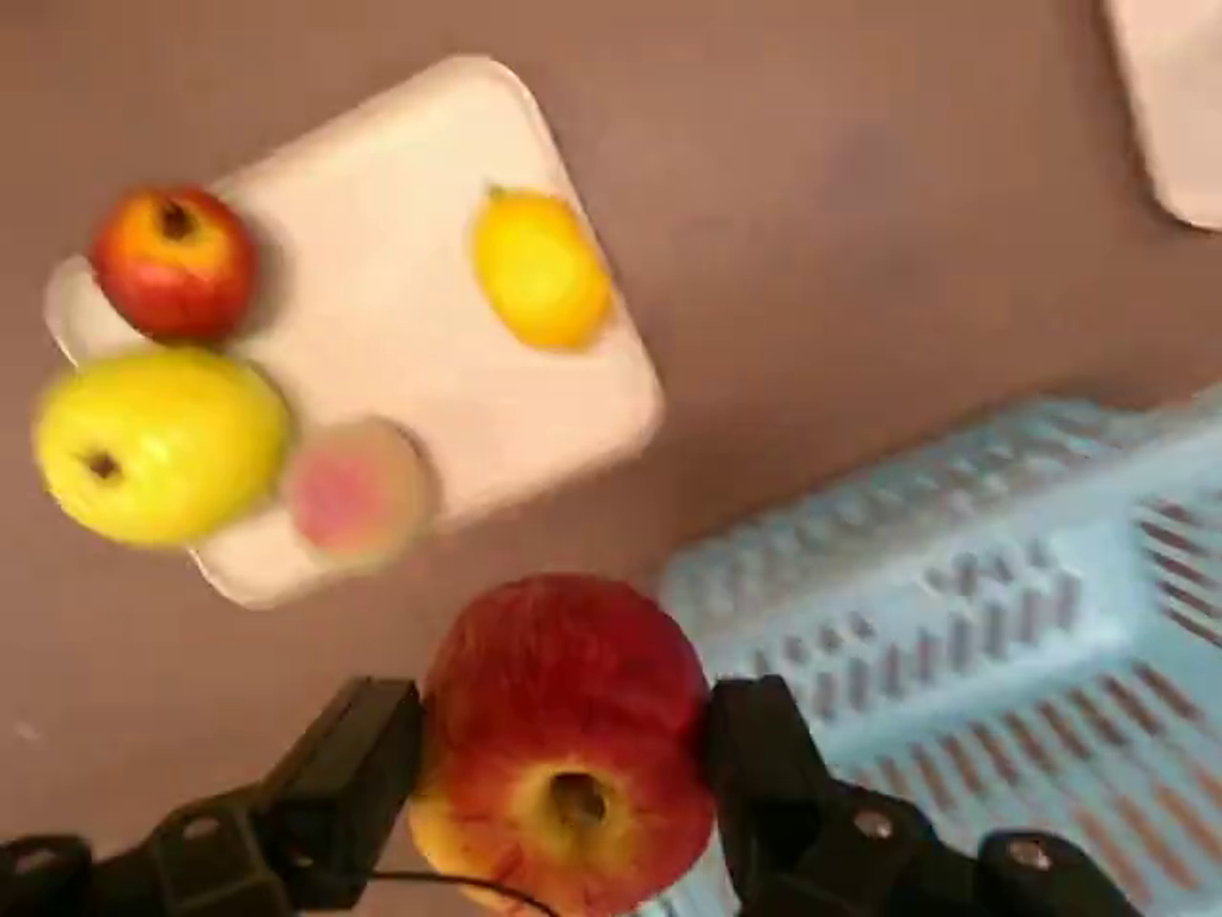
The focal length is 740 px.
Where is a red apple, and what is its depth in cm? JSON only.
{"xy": [562, 725], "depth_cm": 12.3}
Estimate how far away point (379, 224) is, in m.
0.401
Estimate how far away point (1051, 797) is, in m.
0.380
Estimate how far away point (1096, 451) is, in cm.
25.6
